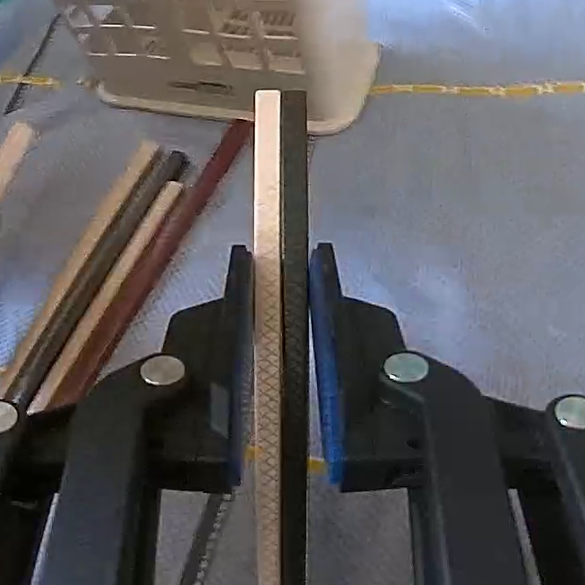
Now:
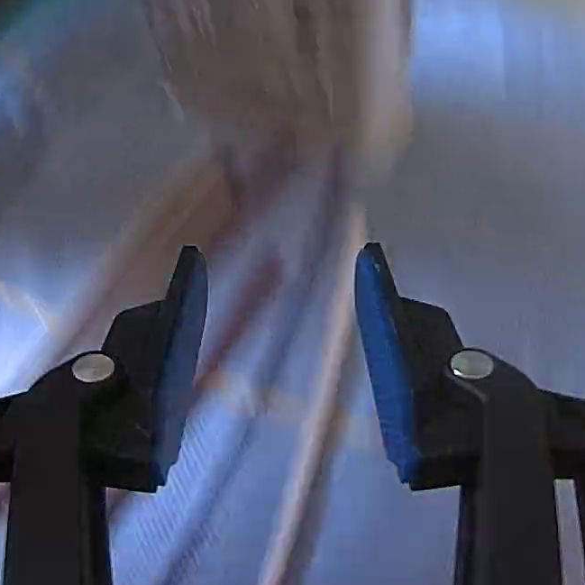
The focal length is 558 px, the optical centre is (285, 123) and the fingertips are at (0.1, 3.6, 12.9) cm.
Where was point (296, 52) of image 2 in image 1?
[223, 17]
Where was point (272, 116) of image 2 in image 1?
[220, 107]
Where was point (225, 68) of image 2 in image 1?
[154, 55]
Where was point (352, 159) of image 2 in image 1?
[314, 137]
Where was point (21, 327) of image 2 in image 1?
out of view
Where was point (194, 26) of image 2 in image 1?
[109, 12]
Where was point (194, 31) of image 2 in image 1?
[110, 19]
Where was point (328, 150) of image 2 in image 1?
[283, 134]
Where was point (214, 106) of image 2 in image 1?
[153, 106]
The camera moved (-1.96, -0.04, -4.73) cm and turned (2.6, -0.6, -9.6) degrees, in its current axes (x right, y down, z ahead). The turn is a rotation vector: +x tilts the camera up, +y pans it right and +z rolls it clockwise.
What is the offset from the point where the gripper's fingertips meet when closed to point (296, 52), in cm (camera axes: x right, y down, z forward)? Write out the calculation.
Same point in image 1: (223, 17)
Lens distortion: small
Corrected for the turn = (223, 17) rotated by (-2.6, 0.6, 9.6) degrees = (246, 35)
Disparity in x = 246 - 296 = -50 px
Pixels from centre = 246 - 285 = -39 px
Depth = (focal length * move right - pixels from centre * move ahead) / disparity = (558 * (-1.96) - (-39) * (-4.73)) / (-50) = (-1093.68 - 184.47) / (-50) = -1278.15 / (-50) = 25.6 cm
Right of the camera = (x - centre x) * depth / focal length = (296 - 285) * 25.6 / 558 = 0.5 cm
Down from the camera = (y - centre y) * depth / focal length = (52 - 123) * 25.6 / 558 = -3.3 cm
Offset = (right, down, depth) - fingertips = (0.5, -3.3, 25.6) - (0.1, 3.6, 12.9) = (0.4, -6.9, 12.7) cm
Between the fingers? no
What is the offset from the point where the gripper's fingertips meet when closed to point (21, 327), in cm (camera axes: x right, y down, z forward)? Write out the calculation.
Same point in image 1: out of view, so can't triangulate
Estimated depth: about 22.3 cm
Right of the camera: about -12.1 cm
Down from the camera: about 9.4 cm
Offset = (right, down, depth) - fingertips = (-12.1, 9.4, 22.3) - (0.1, 3.6, 12.9) = (-12.2, 5.8, 9.4) cm
Between the fingers? no
